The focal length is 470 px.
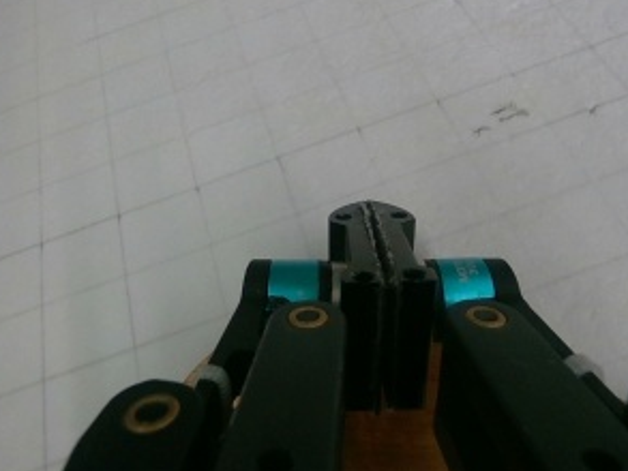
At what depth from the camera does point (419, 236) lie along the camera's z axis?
11.4cm

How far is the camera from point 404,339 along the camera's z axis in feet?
0.249

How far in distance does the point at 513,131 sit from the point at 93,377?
124 millimetres

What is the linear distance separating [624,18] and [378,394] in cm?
13.3

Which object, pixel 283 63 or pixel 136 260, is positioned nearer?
pixel 136 260

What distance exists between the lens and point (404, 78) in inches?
5.37

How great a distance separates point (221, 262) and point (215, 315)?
0.046 ft

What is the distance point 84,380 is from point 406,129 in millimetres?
105

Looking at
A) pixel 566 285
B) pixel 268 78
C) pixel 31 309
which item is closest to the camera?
pixel 566 285

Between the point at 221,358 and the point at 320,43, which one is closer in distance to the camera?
the point at 221,358

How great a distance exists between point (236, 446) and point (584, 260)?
0.299 ft

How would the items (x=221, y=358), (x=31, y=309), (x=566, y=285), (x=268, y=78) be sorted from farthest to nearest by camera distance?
(x=268, y=78), (x=31, y=309), (x=566, y=285), (x=221, y=358)

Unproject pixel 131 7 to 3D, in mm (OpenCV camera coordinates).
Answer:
(-69, -86, 174)

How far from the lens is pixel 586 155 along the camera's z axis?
11.6 centimetres

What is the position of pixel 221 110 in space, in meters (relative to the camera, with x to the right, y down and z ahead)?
(-0.028, -0.039, 0.143)

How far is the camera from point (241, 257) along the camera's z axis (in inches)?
4.73

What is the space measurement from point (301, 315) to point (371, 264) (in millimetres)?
17

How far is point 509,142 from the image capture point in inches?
4.78

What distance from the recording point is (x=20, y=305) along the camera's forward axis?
4.94 inches

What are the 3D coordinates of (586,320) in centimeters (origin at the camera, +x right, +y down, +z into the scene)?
(5.9, 1.8, 10.0)

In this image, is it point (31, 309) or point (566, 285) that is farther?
point (31, 309)

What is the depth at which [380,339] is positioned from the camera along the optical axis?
0.077 meters

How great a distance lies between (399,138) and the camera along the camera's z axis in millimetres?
128
